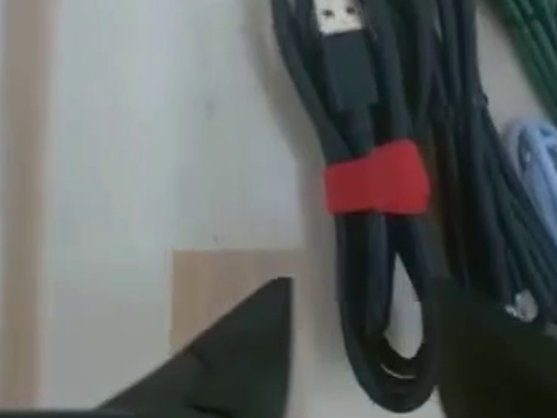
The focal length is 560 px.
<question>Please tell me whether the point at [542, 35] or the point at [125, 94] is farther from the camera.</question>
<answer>The point at [542, 35].</answer>
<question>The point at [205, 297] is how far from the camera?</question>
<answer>161 mm.</answer>
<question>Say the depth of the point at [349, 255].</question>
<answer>153 mm.</answer>
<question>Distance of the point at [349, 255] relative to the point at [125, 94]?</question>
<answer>75 mm.</answer>
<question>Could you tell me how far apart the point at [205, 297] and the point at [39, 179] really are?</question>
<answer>54 mm.</answer>
